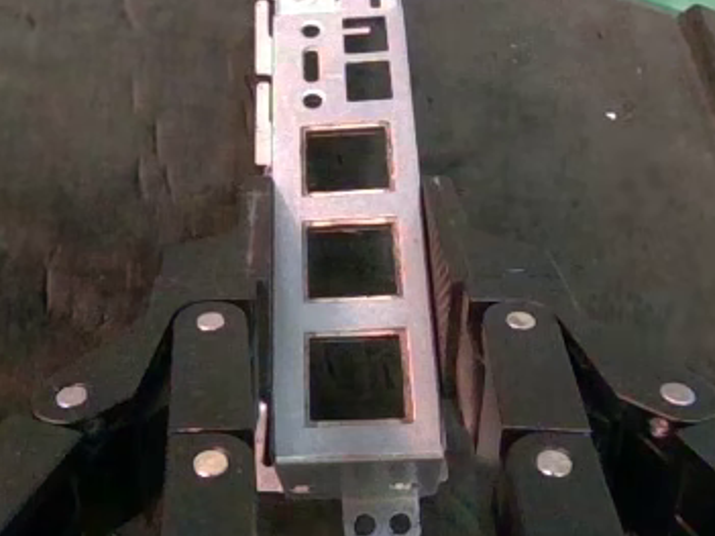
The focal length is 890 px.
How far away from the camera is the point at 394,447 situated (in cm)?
14.2

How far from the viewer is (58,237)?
0.553ft

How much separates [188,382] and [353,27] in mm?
103

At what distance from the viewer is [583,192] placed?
25.9cm

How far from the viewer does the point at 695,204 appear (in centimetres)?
28.1

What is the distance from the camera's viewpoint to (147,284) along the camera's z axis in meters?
0.175

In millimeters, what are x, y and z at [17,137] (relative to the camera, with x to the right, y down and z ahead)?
(-68, -26, 171)

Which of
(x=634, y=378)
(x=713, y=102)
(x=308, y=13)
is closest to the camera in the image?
(x=634, y=378)

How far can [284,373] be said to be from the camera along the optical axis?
14.8cm

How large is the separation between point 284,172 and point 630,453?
0.271 ft

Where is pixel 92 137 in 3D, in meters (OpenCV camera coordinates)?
(-0.056, -0.027, 0.181)

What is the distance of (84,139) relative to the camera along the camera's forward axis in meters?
0.179

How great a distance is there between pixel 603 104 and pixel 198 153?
145 mm

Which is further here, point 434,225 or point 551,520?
point 434,225

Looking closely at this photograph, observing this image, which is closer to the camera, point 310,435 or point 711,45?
point 310,435

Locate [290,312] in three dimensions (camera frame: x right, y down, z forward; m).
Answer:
(-0.012, 0.008, 0.153)

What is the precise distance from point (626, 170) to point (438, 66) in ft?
0.222

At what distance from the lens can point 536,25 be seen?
281 millimetres

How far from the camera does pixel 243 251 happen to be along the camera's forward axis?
5.51 inches

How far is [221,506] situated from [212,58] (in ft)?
0.454

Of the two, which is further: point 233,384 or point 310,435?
point 310,435

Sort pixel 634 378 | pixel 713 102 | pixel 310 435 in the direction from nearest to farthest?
pixel 634 378, pixel 310 435, pixel 713 102

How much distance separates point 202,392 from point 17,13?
115mm
